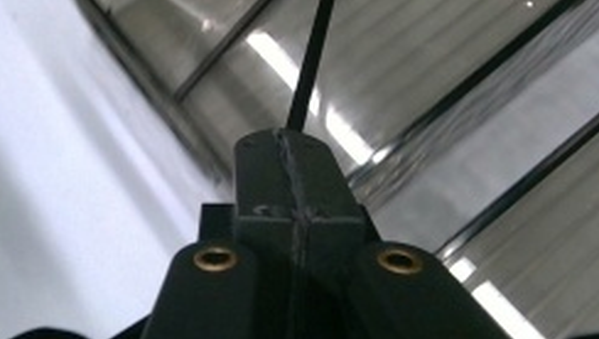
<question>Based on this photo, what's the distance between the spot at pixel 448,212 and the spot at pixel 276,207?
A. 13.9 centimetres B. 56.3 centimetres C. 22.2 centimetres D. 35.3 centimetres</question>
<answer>A.</answer>
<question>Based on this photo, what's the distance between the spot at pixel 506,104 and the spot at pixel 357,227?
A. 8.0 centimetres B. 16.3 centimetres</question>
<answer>B.</answer>
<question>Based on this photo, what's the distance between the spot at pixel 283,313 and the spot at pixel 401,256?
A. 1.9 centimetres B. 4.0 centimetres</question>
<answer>A.</answer>
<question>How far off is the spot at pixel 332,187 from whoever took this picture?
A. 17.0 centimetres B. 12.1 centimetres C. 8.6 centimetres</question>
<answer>C.</answer>
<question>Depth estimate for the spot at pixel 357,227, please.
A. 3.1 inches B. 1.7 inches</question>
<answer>A.</answer>
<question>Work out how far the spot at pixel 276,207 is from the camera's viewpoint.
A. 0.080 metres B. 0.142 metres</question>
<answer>A.</answer>
